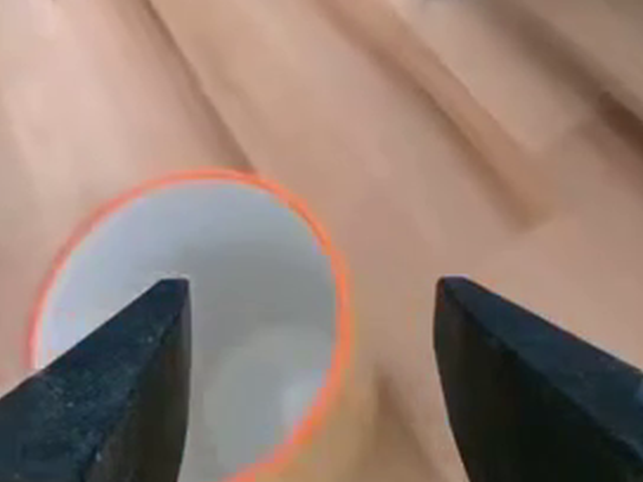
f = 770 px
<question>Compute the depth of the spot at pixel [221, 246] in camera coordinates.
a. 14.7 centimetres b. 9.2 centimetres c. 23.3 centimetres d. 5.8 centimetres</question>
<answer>c</answer>
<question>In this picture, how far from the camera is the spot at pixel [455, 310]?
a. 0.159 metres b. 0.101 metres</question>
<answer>b</answer>
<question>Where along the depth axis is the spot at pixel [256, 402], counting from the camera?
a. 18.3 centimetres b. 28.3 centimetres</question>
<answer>b</answer>
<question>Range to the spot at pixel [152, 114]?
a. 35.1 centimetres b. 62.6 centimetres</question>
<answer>a</answer>
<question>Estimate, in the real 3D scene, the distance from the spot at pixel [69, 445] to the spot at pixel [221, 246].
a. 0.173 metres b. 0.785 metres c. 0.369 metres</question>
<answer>a</answer>
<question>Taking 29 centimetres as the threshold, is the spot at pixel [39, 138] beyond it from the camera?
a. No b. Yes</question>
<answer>b</answer>
